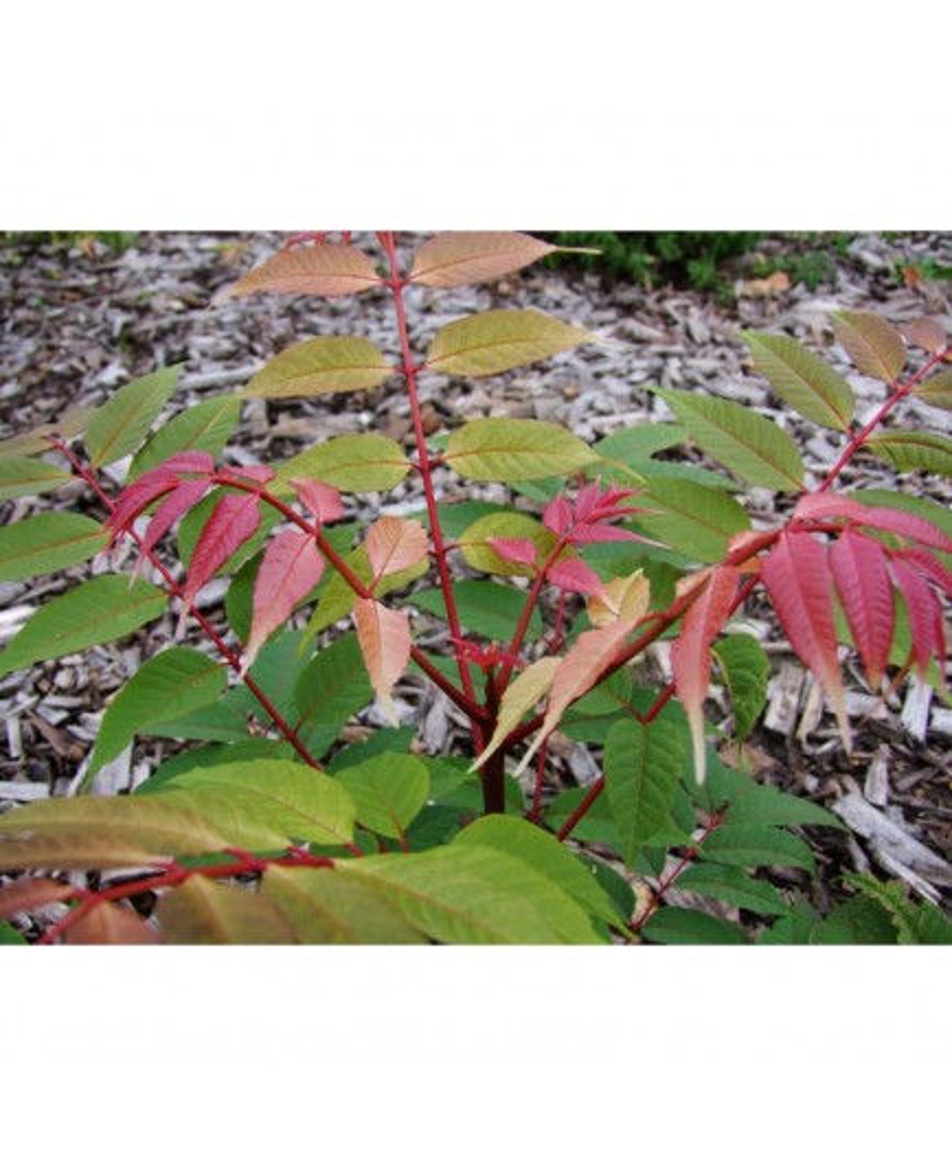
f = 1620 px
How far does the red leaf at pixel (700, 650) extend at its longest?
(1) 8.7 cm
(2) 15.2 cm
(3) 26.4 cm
(1)
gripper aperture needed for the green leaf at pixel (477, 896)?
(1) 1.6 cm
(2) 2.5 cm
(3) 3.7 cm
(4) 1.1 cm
(3)
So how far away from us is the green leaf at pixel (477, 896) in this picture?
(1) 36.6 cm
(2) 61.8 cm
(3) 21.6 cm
(2)
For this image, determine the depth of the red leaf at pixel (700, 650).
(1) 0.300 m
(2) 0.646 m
(2)
